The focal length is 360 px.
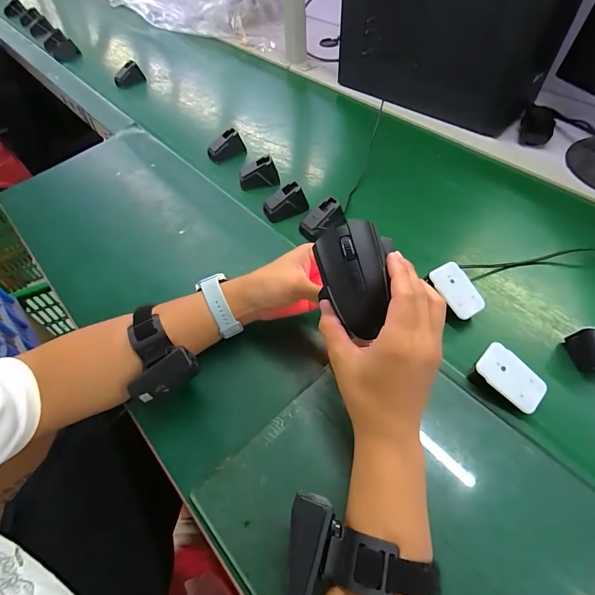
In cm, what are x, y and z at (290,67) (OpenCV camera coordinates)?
(-1.7, -57.2, 90.2)

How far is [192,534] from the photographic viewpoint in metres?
0.762

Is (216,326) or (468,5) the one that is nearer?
(216,326)

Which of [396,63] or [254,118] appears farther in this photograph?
[254,118]

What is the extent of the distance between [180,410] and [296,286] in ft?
0.656

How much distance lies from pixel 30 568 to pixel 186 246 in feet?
1.317

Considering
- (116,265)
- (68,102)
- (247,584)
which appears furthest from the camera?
(68,102)

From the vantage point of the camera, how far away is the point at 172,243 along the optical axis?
558 mm

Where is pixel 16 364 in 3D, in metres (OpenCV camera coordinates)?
(-0.274, 0.065, 0.352)

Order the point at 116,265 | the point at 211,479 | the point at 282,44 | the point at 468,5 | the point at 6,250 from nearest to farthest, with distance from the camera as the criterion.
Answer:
the point at 211,479 < the point at 116,265 < the point at 468,5 < the point at 282,44 < the point at 6,250

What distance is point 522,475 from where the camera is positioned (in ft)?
1.119

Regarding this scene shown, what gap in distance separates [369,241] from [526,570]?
0.310m

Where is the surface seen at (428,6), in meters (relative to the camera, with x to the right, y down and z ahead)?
(0.221, -0.494, 0.614)

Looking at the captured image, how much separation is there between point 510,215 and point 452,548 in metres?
0.470

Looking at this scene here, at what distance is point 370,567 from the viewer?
0.247m

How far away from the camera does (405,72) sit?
727 millimetres

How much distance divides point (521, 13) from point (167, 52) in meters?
1.012

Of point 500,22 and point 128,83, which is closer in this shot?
point 500,22

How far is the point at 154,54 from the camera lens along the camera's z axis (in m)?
1.187

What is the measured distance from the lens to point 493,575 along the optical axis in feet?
1.026

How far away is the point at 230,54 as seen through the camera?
3.339 ft

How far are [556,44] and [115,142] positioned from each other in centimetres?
84.6

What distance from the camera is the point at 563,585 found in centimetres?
29.6
